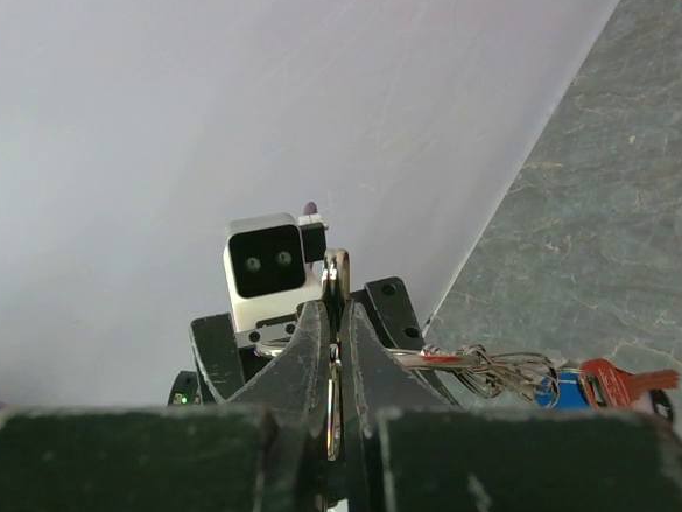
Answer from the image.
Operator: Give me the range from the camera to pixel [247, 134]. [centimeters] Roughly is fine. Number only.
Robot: 65
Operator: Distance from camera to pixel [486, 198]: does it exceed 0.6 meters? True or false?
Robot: true
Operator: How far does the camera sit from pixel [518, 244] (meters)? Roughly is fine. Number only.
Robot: 0.66
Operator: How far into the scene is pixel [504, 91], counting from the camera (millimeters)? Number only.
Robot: 737
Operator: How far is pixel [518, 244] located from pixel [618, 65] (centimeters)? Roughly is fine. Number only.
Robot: 26
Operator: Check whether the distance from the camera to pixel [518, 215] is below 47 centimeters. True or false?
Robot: false
